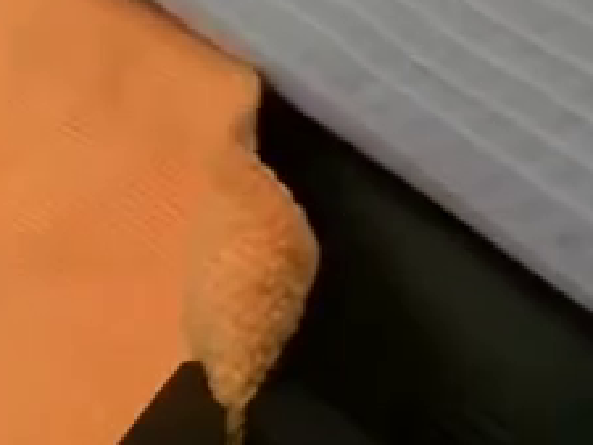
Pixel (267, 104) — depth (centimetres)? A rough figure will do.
It's 17 centimetres away.
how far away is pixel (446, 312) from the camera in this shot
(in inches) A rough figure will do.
I'd say 6 inches.
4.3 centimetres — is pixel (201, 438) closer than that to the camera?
no
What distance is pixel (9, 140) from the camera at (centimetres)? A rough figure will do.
Roughly 19 centimetres.
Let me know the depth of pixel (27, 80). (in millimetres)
About 189 millimetres.
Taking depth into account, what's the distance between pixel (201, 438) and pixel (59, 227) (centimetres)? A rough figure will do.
About 11 centimetres.
